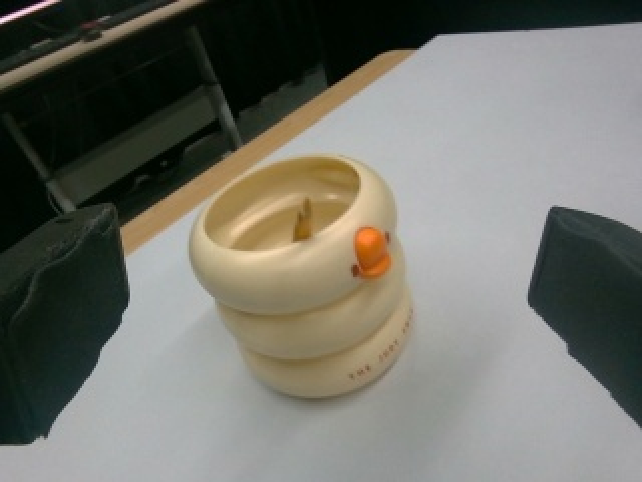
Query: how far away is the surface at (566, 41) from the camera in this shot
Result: 525mm
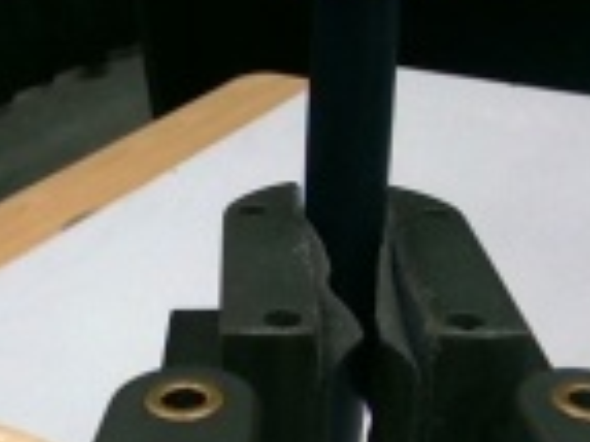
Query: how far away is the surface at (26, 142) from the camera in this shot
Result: 2257mm
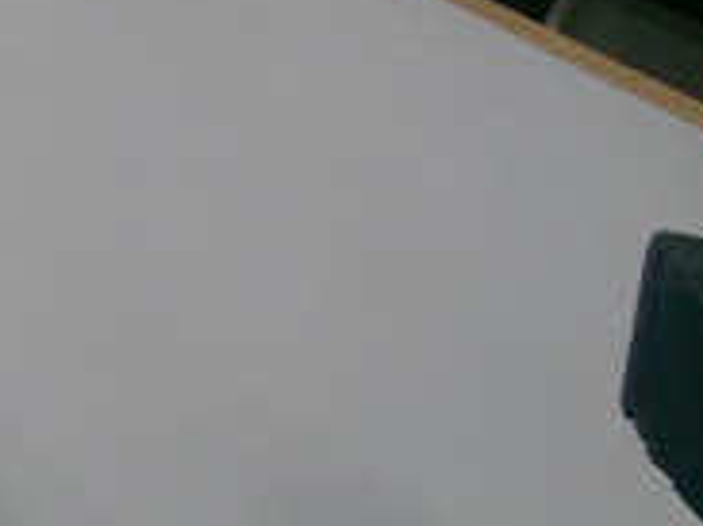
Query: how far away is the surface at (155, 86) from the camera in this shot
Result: 272mm
